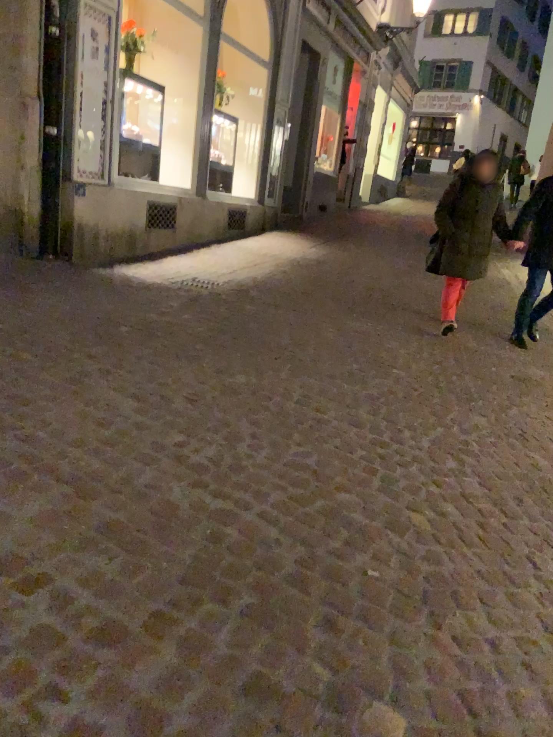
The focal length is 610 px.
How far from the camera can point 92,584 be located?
5.61 feet

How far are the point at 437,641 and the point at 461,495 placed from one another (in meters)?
0.99

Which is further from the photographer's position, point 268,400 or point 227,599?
point 268,400

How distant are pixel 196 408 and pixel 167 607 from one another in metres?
1.42

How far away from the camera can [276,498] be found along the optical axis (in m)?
2.36

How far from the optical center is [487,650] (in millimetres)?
1783

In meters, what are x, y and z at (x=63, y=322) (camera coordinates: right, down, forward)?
(-1.40, -0.25, 4.03)

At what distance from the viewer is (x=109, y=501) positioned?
213cm

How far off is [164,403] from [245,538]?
3.70 ft

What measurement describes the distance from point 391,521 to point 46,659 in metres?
1.35

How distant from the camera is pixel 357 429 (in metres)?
3.14

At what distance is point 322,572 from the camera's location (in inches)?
77.5

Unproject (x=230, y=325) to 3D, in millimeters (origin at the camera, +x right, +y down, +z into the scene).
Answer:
(-338, -264, 4570)

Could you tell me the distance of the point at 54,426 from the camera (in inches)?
102

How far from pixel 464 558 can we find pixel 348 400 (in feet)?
4.65

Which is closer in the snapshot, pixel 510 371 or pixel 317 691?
pixel 317 691

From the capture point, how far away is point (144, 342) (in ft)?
12.7

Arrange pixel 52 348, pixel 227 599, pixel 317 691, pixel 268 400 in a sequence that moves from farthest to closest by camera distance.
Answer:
pixel 52 348, pixel 268 400, pixel 227 599, pixel 317 691

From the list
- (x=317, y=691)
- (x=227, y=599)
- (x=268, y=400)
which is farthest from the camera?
(x=268, y=400)

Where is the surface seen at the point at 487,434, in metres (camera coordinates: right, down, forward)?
(1.18, 0.42, 3.41)

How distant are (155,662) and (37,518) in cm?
70

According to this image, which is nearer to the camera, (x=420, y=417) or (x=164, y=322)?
(x=420, y=417)

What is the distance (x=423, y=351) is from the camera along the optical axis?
190 inches
